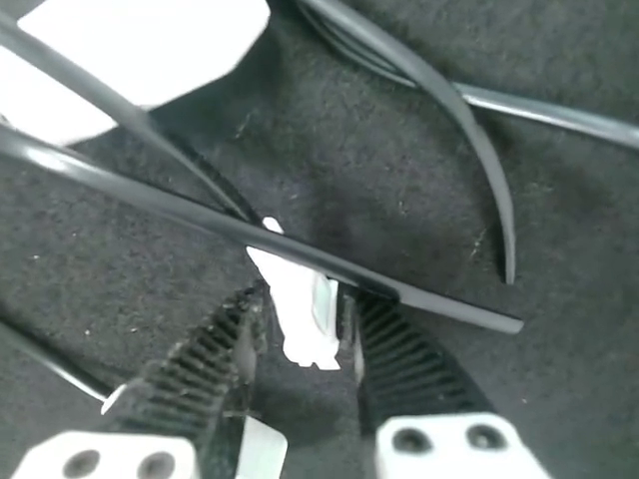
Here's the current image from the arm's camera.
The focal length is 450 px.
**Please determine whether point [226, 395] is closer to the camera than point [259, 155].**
yes

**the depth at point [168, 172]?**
114 mm

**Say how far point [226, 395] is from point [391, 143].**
68 mm

